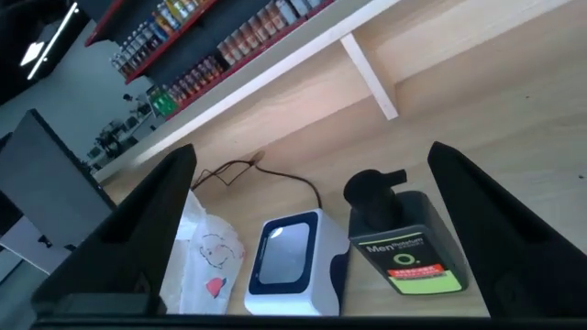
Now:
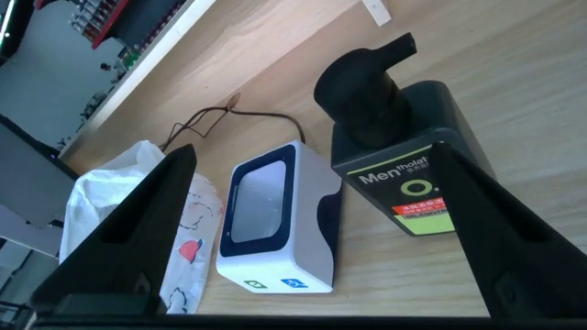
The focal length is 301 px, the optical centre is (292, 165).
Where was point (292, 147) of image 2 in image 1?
[315, 214]
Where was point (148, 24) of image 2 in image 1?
[179, 69]
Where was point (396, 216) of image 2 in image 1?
[390, 277]
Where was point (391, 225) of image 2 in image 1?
[386, 284]
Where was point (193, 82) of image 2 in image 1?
[225, 136]
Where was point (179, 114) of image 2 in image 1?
[208, 161]
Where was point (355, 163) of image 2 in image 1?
[364, 238]
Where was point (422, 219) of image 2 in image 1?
[408, 282]
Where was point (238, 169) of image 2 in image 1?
[268, 224]
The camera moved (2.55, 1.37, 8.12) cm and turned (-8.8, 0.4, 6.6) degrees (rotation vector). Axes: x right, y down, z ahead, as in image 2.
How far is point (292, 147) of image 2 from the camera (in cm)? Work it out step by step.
In image 1: (315, 214)
Lens distortion: small
With the camera's turn undone = (315, 214) rotated by (8.8, -0.4, -6.6) degrees = (315, 165)
Shift in x = 315 - 292 = 23 px
Pixels from centre = 315 - 292 = 23 px
Depth = (focal length · move right - pixels from centre · move ahead) / shift = (301 · 2.55 - 23 · 8.12) / 23 = (767.55 - 186.76) / 23 = 580.79 / 23 = 25.3 cm
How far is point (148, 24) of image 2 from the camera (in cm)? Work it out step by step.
In image 1: (179, 69)
Lens distortion: small
With the camera's turn undone = (179, 69) rotated by (8.8, -0.4, -6.6) degrees = (156, 30)
Shift in x = 156 - 148 = 8 px, too small to triangulate
Depth by eye ≈ 209.1 cm
